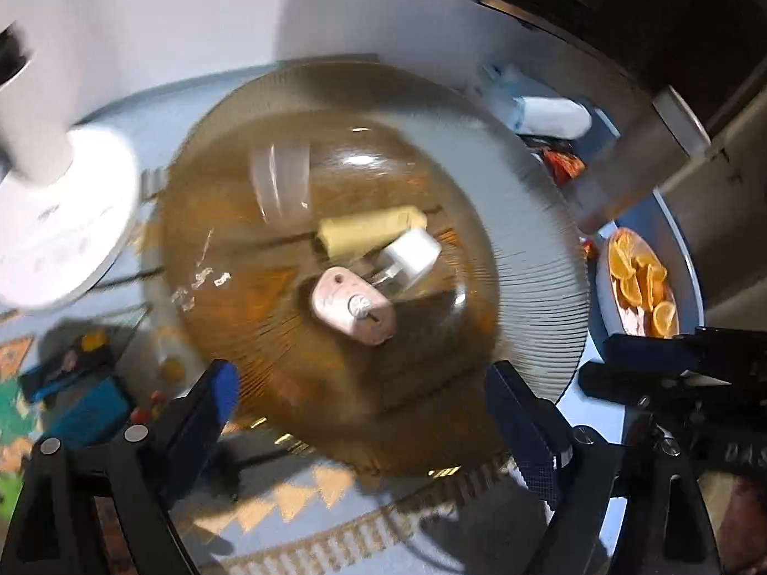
What would you say the width of the pink oval gadget @ [344, 301] is? (in inches) 1.4 inches.
How far is the pink oval gadget @ [344, 301] from me, looking through this camera? (in inches) 8.1 inches.
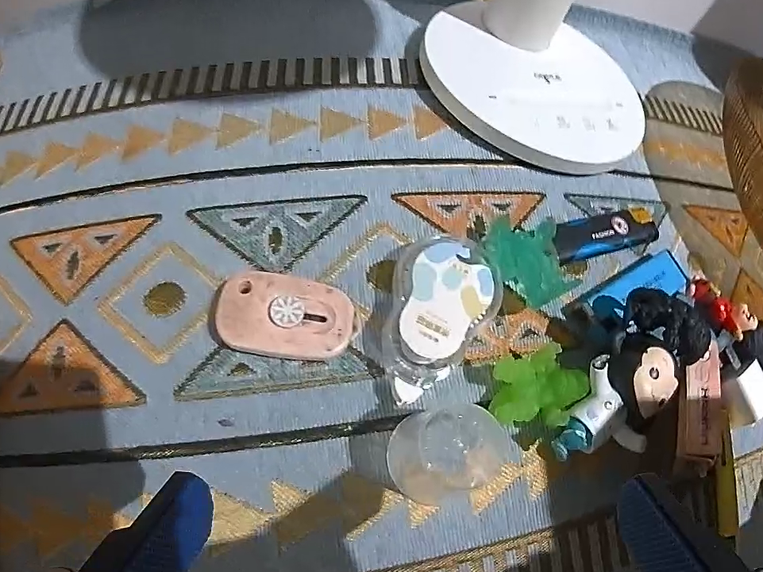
How far is the pink oval gadget @ [265, 312] from me, looking through this camera? (in inches) 7.5 inches.
